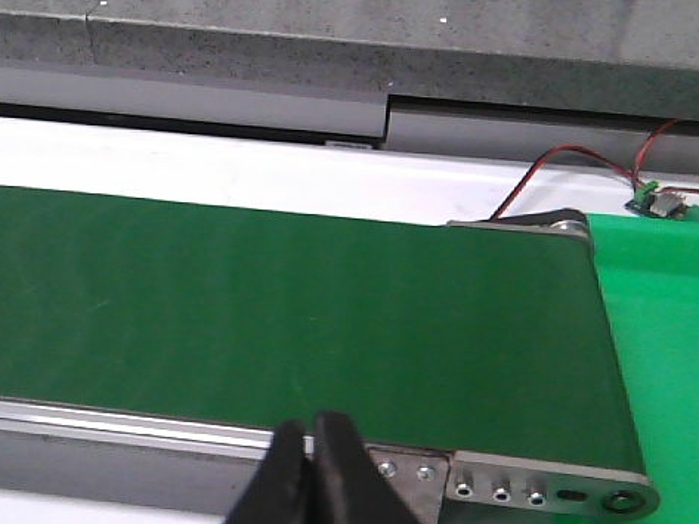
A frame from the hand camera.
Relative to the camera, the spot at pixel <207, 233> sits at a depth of 37.0 centimetres.
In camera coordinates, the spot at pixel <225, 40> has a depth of 48.8 centimetres.
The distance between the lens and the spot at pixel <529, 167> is 52.7 centimetres.
